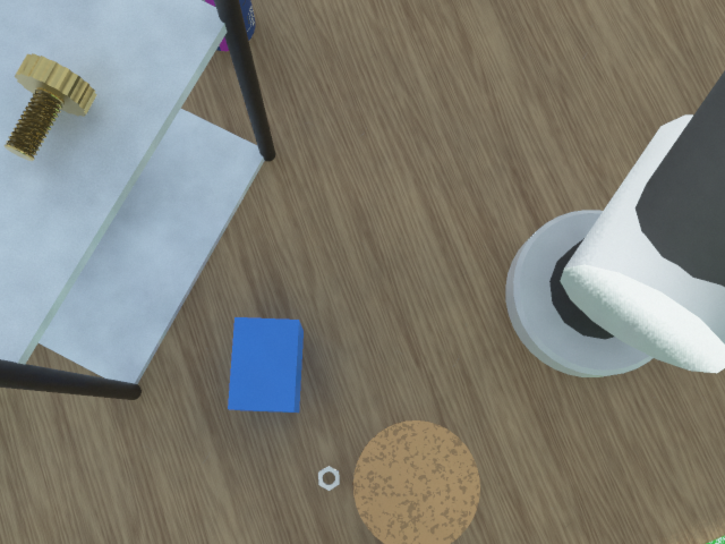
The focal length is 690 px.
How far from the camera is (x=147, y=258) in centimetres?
57.5

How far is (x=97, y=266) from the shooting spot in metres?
0.573

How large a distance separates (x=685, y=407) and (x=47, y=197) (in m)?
0.503

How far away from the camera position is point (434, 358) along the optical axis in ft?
1.885

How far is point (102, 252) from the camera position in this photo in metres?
0.575

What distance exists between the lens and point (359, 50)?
24.84 inches

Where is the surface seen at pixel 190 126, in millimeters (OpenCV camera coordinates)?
(-149, -126, 601)

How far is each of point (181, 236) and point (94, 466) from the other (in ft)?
0.643

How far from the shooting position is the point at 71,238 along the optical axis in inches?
14.45

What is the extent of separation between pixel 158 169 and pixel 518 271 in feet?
1.029

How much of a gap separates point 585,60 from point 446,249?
0.727 ft

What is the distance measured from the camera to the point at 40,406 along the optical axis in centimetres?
55.6

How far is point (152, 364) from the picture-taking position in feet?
1.858

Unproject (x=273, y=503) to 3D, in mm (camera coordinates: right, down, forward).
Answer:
(-70, 182, 547)

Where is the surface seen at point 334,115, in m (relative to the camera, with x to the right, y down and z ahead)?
(-0.025, -0.139, 0.617)

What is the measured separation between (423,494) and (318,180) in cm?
27.4

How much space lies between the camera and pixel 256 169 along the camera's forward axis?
595 mm
